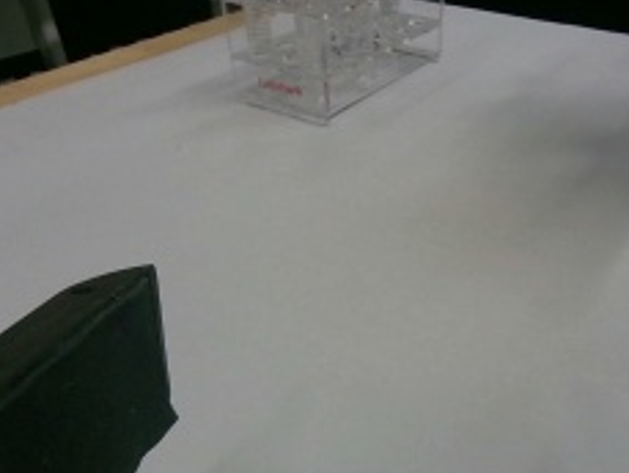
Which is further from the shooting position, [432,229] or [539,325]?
[432,229]

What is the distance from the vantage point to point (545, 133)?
0.373 metres

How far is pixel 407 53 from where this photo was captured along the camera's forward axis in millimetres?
506

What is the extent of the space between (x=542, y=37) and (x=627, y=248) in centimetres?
33.2

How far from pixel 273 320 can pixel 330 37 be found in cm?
21.1

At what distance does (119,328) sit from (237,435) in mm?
133

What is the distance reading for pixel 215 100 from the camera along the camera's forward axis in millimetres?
444

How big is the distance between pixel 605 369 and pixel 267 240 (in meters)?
0.163

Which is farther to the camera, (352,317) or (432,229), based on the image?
(432,229)

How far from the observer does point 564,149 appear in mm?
352

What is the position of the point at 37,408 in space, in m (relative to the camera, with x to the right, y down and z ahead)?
(-0.028, 0.018, 0.066)

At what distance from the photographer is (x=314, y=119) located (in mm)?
402

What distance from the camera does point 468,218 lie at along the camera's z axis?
0.977ft

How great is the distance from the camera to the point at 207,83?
0.472 meters

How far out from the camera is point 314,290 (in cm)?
26.1

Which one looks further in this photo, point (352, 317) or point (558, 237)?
point (558, 237)

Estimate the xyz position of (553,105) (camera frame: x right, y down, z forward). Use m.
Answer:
(0.169, -0.093, 0.407)

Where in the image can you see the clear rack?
[333,20]
